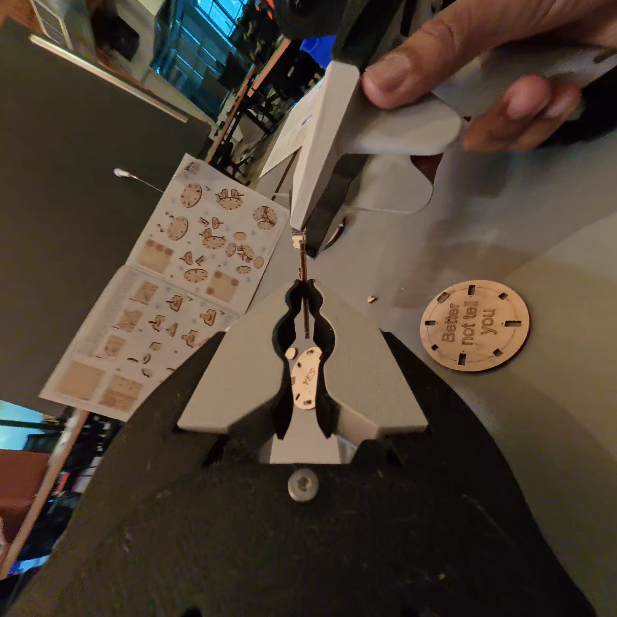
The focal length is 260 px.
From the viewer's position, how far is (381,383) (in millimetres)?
76

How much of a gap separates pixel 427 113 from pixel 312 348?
0.585ft

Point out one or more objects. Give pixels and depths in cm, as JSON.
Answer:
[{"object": "table", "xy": [386, 257], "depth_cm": 21.4}, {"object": "instruction sheet", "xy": [187, 283], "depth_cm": 36.5}]

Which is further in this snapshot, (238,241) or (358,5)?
(238,241)

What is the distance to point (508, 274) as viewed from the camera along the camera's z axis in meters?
0.140

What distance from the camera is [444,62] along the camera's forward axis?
0.320 feet

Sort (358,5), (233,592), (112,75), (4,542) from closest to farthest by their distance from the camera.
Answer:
(233,592) → (358,5) → (112,75) → (4,542)

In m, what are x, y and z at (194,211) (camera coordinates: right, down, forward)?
(-0.164, -0.139, 0.373)

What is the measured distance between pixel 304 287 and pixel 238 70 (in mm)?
5614

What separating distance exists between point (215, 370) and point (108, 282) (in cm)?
37.9

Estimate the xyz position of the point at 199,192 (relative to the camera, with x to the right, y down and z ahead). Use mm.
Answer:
(-158, -169, 376)

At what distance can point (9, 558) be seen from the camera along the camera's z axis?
4.371ft

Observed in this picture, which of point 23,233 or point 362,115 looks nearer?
point 362,115

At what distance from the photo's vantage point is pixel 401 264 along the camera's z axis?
19.8cm

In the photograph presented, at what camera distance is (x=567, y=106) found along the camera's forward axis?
0.378 feet

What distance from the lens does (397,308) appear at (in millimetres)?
186

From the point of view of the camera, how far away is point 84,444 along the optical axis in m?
1.749

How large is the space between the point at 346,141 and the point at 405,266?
0.110 m
